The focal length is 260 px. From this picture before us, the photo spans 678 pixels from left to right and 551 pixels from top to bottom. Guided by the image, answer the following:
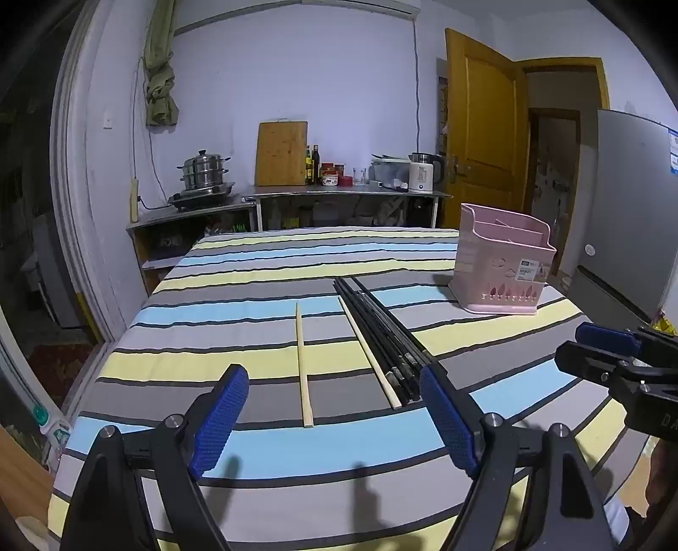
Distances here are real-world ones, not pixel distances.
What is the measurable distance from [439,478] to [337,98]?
187.9 centimetres

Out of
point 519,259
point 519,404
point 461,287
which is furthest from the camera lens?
point 461,287

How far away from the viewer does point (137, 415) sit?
173 millimetres

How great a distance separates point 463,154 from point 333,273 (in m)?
1.50

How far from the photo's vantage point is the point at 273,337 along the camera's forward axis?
0.29 m

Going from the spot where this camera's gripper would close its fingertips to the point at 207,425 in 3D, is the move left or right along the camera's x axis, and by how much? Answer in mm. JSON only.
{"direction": "left", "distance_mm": 40}

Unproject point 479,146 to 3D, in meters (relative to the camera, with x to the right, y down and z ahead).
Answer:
(0.951, -0.997, 1.324)

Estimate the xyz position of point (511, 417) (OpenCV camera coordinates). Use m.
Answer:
(0.161, 0.111, 0.180)

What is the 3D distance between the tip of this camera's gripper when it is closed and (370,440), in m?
0.10

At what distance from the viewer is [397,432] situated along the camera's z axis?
18.5 centimetres

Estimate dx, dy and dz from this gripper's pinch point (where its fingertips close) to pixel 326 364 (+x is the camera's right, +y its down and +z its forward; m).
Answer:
(-0.009, 0.033, 0.125)

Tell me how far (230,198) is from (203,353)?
3.941 ft

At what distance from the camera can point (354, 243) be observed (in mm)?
565

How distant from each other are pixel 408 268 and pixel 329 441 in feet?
1.13

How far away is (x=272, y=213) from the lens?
1497 millimetres

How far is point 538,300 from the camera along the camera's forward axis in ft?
1.17

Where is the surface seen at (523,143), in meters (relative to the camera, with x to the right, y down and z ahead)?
(1.456, -1.186, 1.352)

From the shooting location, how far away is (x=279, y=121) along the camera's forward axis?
1345 millimetres

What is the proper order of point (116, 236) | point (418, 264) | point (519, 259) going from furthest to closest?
1. point (116, 236)
2. point (418, 264)
3. point (519, 259)

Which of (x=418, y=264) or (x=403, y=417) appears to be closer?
(x=403, y=417)

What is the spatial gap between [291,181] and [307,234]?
1.05m

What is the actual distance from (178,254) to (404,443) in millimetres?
1467

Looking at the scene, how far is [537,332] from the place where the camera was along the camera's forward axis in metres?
0.29

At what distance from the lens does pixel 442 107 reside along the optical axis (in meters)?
1.46

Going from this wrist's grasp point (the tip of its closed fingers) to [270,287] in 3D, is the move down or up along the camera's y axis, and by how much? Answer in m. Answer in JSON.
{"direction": "up", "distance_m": 0.048}

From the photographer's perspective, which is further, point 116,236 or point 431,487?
point 116,236

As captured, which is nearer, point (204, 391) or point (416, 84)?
point (204, 391)
